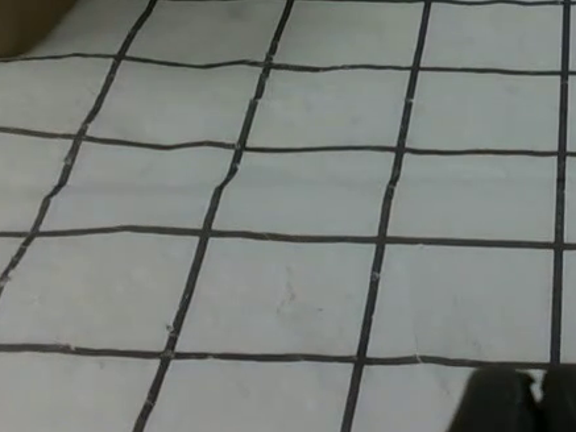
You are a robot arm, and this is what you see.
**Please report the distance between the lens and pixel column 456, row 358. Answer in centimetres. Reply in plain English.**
The camera sees pixel column 456, row 358 at a depth of 29.0 centimetres.

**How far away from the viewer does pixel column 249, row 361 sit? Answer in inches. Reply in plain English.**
The camera is separated from pixel column 249, row 361 by 11.8 inches.

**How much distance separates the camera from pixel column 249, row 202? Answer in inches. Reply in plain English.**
From the lens, pixel column 249, row 202 is about 13.5 inches away.

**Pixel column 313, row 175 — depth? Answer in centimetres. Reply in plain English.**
Pixel column 313, row 175 has a depth from the camera of 34.6 centimetres.

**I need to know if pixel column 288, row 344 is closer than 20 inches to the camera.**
yes

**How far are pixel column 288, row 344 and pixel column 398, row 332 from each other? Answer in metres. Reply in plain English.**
Pixel column 288, row 344 and pixel column 398, row 332 sit about 0.027 metres from each other.

